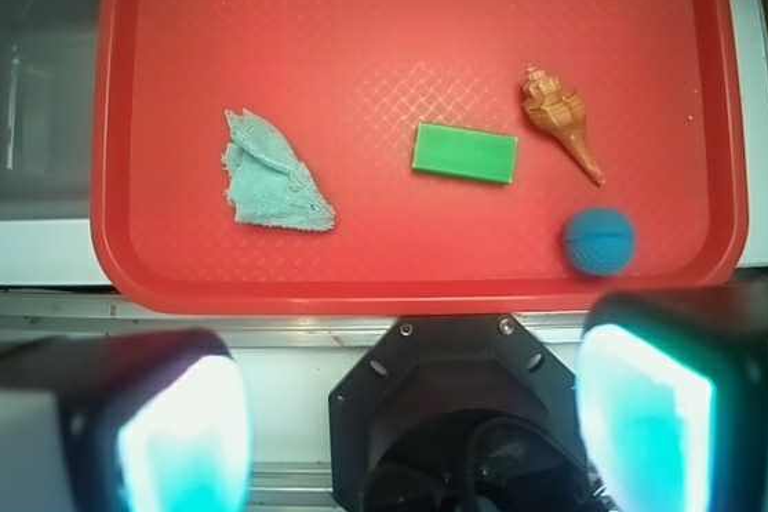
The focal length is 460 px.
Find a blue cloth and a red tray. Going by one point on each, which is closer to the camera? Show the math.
Blue cloth: pixel (277, 175), depth ~ 26.0 cm
Red tray: pixel (139, 26), depth ~ 28.9 cm
Comparison: 26.0 < 28.9
Answer: blue cloth
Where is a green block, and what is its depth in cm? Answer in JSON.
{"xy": [465, 153], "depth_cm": 27.2}
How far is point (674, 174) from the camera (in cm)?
29.1
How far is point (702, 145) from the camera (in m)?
0.293
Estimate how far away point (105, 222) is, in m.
0.268
